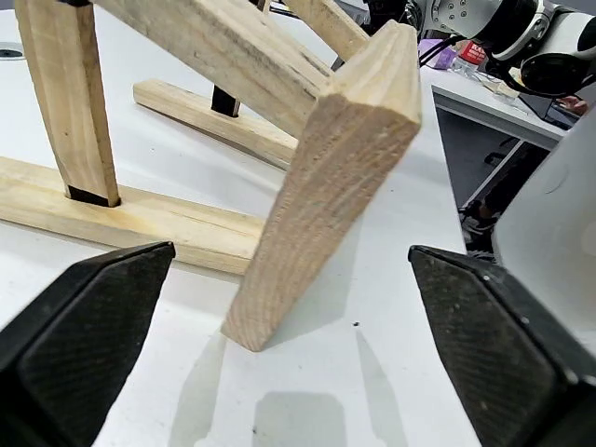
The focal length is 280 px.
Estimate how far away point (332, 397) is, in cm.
14.2
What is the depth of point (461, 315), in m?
0.070
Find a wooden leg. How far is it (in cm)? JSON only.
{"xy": [363, 125], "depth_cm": 7.2}
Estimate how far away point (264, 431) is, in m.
0.125
